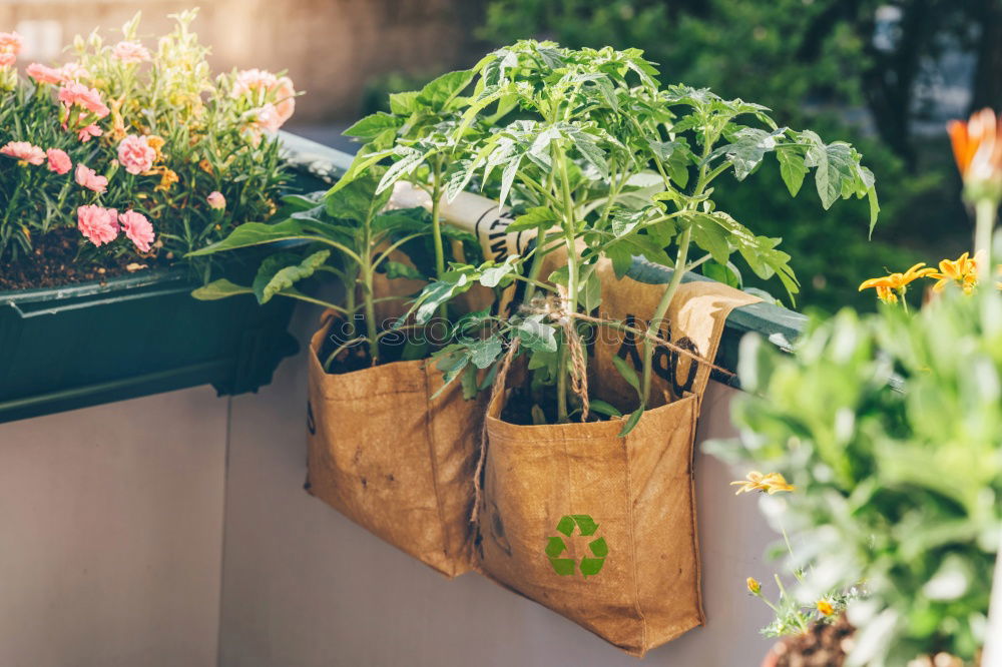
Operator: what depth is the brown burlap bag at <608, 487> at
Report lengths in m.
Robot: 1.51
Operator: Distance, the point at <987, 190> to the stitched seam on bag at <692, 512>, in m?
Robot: 0.58
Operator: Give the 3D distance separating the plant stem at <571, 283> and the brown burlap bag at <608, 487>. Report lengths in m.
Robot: 0.19
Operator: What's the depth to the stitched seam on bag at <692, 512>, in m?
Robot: 1.58
